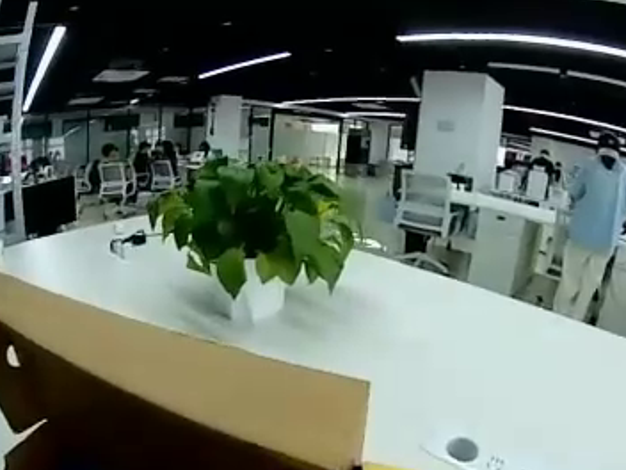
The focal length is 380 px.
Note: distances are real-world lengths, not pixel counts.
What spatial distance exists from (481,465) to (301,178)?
1.677ft

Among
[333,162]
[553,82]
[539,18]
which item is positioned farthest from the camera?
[333,162]

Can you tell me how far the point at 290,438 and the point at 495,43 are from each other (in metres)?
4.806

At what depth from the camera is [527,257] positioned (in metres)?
2.811

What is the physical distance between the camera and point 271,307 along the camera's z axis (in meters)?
0.695

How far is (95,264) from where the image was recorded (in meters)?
0.983

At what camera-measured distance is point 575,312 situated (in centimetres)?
213.3

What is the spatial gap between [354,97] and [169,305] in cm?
593.1

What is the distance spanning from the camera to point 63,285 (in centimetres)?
81.9

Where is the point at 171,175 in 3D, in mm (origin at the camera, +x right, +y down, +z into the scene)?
(-2242, -1007, 5656)

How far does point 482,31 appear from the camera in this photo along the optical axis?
324.7 cm

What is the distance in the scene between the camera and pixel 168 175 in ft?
18.563

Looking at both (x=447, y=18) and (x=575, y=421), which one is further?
(x=447, y=18)

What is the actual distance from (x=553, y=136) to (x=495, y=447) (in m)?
6.510

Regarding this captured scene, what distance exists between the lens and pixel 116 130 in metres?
5.958

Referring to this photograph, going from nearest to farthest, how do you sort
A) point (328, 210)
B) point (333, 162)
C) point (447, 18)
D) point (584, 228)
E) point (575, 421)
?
point (575, 421)
point (328, 210)
point (584, 228)
point (447, 18)
point (333, 162)

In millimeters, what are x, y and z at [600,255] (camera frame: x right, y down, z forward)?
(1887, 49, 1957)

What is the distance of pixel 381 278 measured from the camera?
93.4 cm

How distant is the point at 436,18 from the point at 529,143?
325.1cm

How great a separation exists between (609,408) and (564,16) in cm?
355.8

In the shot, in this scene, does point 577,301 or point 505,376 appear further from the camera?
point 577,301

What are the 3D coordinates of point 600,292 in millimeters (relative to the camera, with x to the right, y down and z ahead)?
(2049, 325, 2094)

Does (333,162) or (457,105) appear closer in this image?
(457,105)
